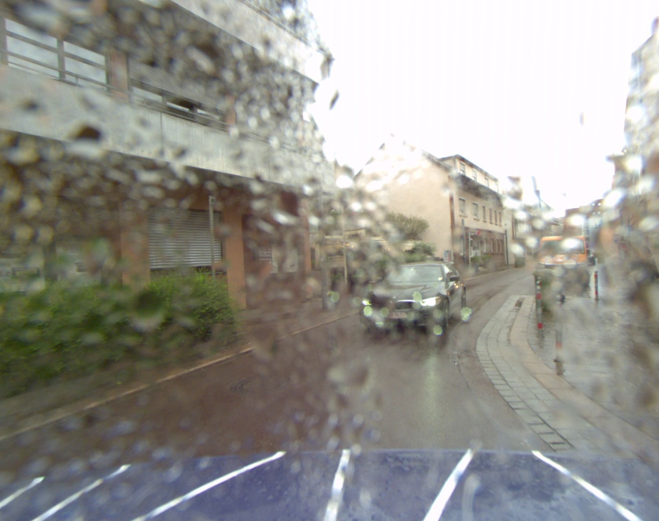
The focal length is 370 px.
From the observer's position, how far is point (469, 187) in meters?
29.0

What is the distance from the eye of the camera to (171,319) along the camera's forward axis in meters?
5.92

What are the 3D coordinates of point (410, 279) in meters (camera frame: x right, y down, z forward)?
(2.27, 0.55, 10.14)

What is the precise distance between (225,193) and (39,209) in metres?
4.38

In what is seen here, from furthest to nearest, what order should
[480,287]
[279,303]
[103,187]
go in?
[480,287] → [279,303] → [103,187]

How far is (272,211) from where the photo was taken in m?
12.2

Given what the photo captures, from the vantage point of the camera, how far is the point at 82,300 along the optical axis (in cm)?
489

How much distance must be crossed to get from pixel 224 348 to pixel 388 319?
3325mm

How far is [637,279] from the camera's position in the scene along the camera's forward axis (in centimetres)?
949

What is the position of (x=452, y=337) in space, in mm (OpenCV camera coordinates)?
(2543, 1589, 7418)

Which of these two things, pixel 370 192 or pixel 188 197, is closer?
pixel 188 197

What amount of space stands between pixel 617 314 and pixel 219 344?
9.88 m

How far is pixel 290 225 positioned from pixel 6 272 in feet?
24.6

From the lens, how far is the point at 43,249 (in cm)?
738

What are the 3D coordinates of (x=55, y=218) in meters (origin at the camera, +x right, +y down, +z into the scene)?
(-5.48, -0.84, 7.71)

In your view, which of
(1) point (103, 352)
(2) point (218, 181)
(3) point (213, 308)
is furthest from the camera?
(2) point (218, 181)

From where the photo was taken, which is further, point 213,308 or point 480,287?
point 480,287

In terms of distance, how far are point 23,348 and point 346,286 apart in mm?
14142

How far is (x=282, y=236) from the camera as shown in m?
12.6

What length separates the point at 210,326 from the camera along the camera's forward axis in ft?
21.7

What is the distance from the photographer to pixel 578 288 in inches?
613

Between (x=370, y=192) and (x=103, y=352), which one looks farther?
(x=370, y=192)

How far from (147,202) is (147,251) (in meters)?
1.20
